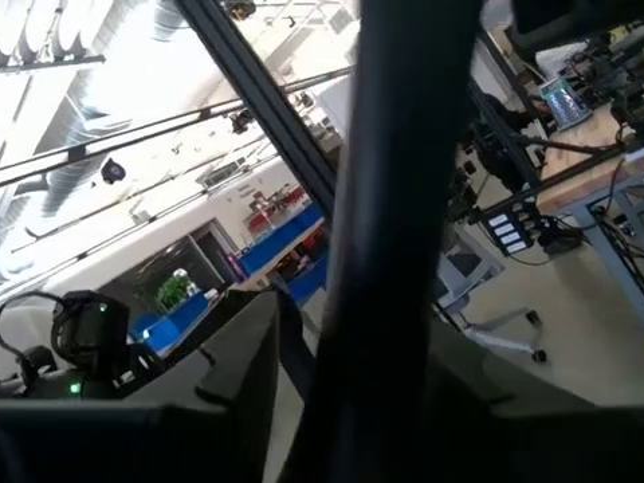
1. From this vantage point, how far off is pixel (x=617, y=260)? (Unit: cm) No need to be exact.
Maybe 156 centimeters.
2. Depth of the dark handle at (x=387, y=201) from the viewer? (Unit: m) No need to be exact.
Somewhere near 0.06 meters.
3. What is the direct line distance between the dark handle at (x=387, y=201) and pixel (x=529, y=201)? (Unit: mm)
Estimated: 1811 millimeters.
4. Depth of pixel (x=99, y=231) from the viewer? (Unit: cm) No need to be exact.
Approximately 474 centimeters.
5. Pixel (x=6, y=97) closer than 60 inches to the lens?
Nope
